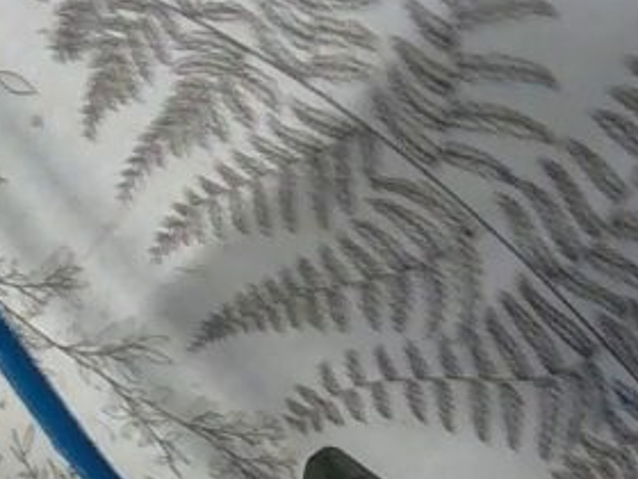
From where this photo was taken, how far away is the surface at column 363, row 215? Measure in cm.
Approximately 16.5 centimeters

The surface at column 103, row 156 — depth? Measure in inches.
Approximately 7.0 inches

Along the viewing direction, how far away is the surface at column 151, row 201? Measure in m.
Approximately 0.178 meters

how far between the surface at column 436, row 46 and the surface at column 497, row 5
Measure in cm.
Approximately 1.0 centimeters

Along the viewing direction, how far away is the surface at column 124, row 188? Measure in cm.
Approximately 17.9 centimeters

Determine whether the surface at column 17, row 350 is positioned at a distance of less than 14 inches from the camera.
Yes

